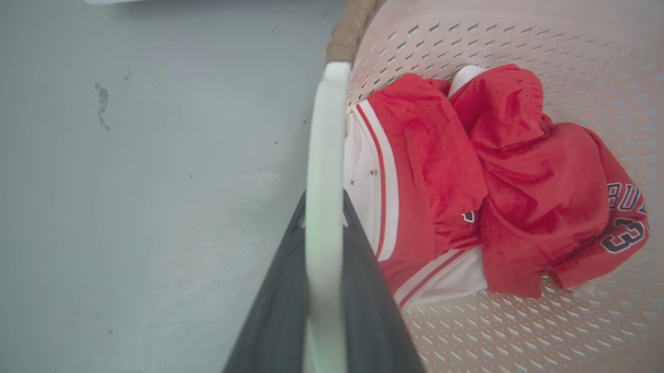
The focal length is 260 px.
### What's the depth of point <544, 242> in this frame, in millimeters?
209

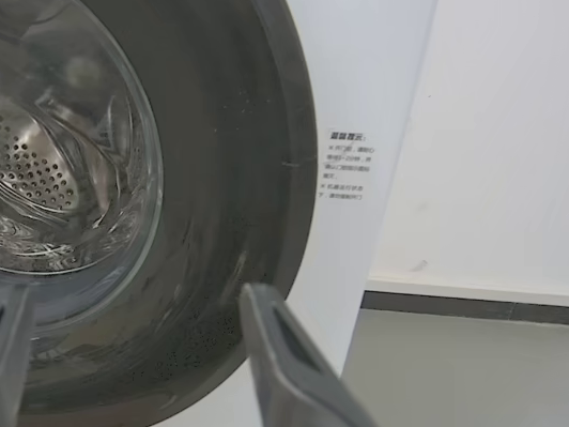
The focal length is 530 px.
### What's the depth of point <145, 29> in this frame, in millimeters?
312

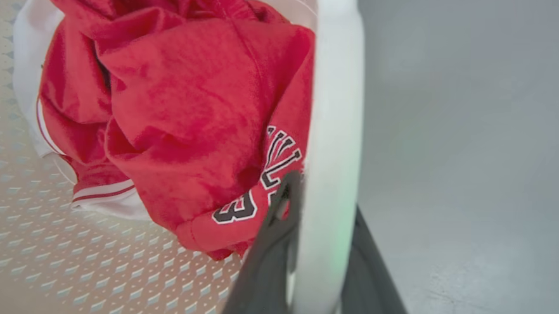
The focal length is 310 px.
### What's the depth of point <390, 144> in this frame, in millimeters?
251

